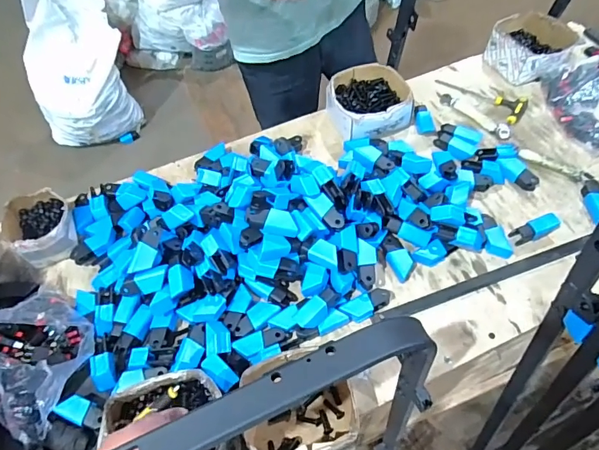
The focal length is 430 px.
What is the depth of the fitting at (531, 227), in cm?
75.7
